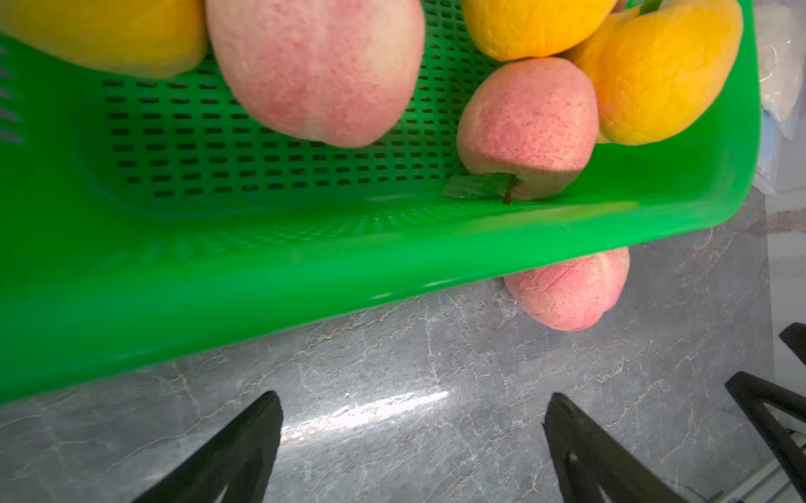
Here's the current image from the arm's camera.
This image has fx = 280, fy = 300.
fingertips → the small brown stem at [513, 179] (inches): 4.8
fingertips → the pink peach at [320, 63] (inches): 4.4
fingertips → the basket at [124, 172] (inches): 5.9
